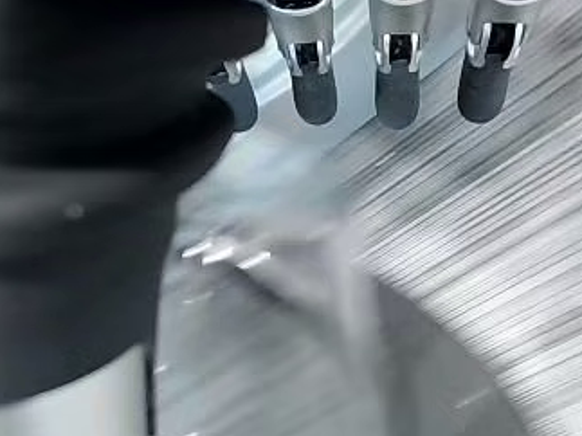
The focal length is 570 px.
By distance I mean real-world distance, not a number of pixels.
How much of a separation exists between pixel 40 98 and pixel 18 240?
0.043 ft

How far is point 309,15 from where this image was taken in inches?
5.35

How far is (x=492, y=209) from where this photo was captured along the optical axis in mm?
634

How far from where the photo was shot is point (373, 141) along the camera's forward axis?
70.7 centimetres

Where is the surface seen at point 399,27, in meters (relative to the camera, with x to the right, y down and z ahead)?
(0.032, -0.057, 0.166)

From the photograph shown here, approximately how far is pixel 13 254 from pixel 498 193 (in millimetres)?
636

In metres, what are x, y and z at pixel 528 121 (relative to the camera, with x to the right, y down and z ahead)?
(0.269, -0.109, 0.616)

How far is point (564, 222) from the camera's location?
599 millimetres

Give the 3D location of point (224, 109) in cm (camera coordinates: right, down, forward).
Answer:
(-0.7, -1.2, 6.4)

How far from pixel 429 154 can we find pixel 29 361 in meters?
0.649

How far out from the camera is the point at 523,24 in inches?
6.09

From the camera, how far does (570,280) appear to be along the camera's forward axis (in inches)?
23.55

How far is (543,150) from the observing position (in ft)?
1.998

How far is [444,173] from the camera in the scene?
2.174ft

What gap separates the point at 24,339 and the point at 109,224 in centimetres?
1.3

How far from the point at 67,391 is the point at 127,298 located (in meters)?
0.011

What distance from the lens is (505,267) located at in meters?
0.627

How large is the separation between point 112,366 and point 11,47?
3.4cm
